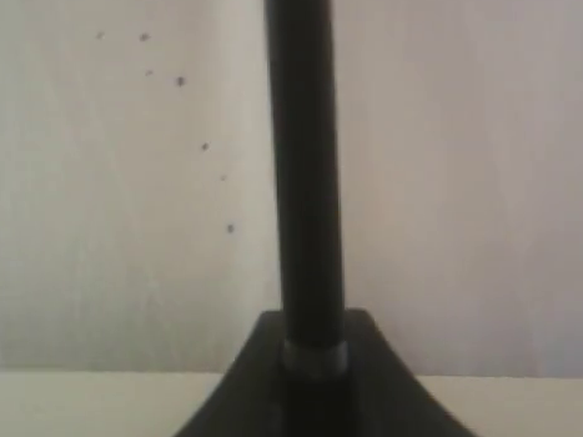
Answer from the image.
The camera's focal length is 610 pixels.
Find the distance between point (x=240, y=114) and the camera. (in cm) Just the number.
70.1
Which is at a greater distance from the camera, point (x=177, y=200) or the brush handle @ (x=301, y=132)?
point (x=177, y=200)
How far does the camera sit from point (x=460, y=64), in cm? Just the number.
60.6
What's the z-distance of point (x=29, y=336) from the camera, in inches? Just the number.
37.3
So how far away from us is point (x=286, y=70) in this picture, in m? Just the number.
0.086
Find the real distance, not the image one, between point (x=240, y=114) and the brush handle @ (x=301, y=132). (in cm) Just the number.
62.6
